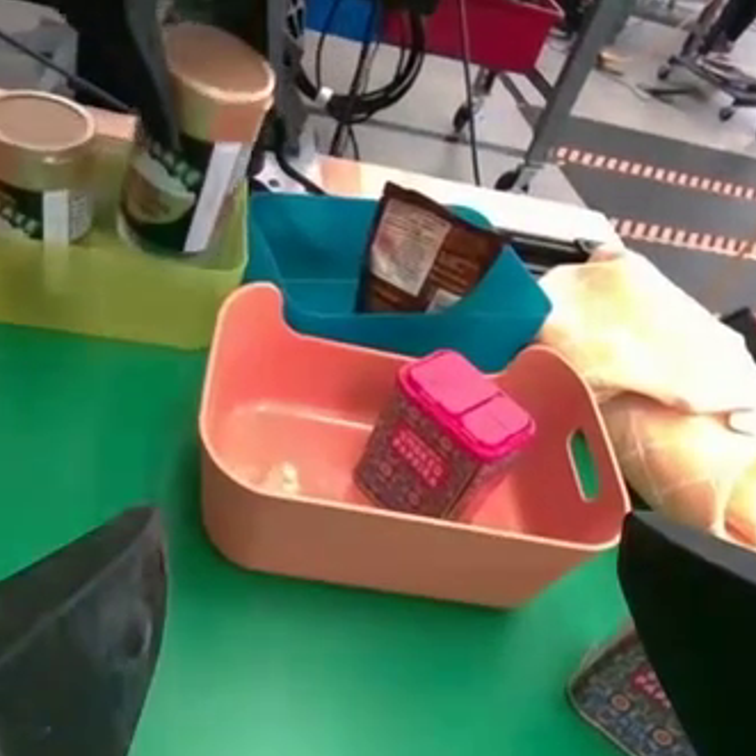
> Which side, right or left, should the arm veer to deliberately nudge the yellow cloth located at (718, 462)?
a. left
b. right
b
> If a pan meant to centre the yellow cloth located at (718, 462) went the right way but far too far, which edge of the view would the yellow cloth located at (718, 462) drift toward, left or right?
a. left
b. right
a
